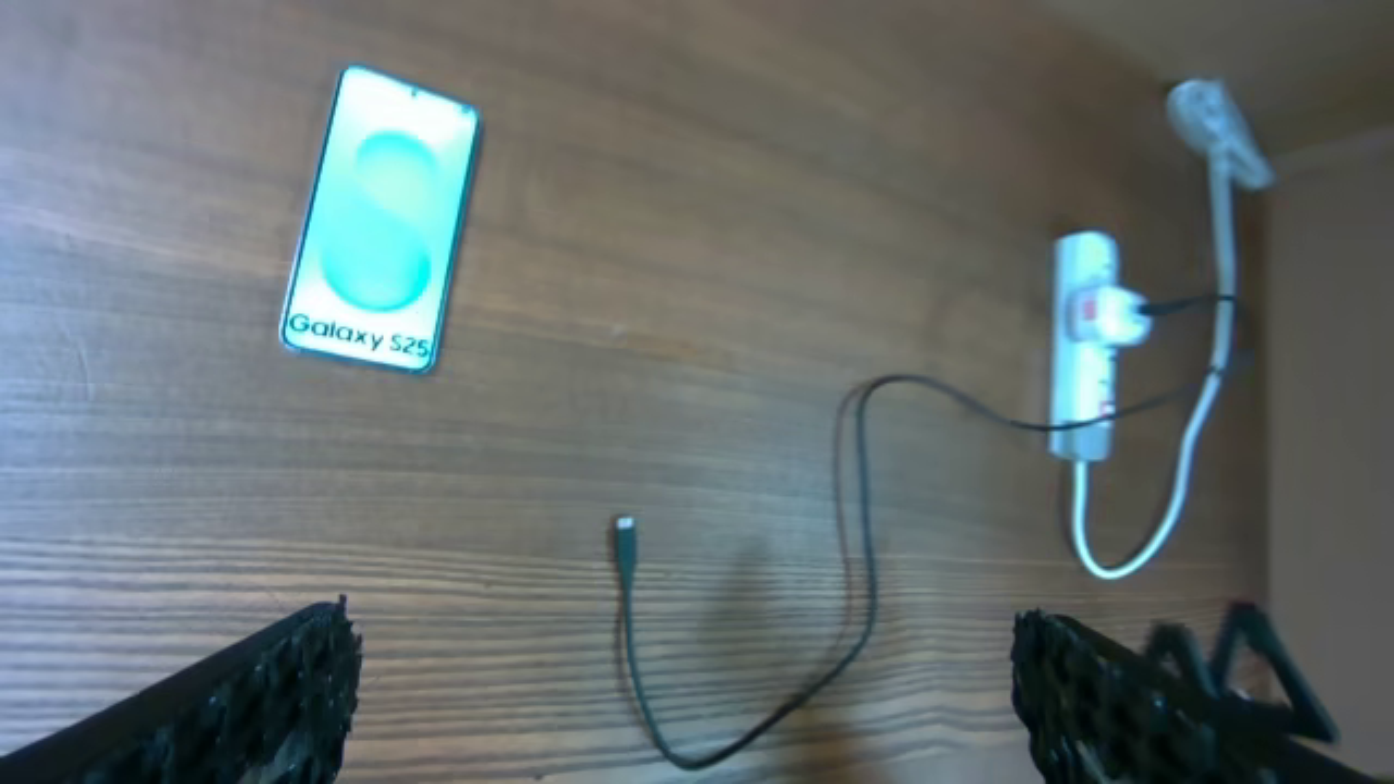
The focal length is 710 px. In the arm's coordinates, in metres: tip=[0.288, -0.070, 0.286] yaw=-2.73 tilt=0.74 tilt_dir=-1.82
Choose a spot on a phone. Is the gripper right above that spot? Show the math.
Phone: at (380, 238)
Going straight down, the gripper lands at: (405, 512)
Gap right in the image ≈ -0.019 m
Gap up in the image ≈ 0.137 m
Image right, in the arm's axes = (cos(yaw), sin(yaw)) = (cos(-2.73), sin(-2.73)) = (-0.916, -0.400)
Image up, in the arm's axes = (-sin(yaw), cos(yaw)) = (0.400, -0.916)
Move = gap right × image right + gap up × image up = -0.019 × (-0.916, -0.400) + 0.137 × (0.400, -0.916) = (0.072, -0.118) m
Goal = tip + move = (0.288, -0.070) + (0.072, -0.118) = (0.360, -0.188) m
Distance to move = √(0.072² + (-0.118)²) = 0.138 m
Lined up (within 0.02 m)? 0.138 ≥ 0.02, so no
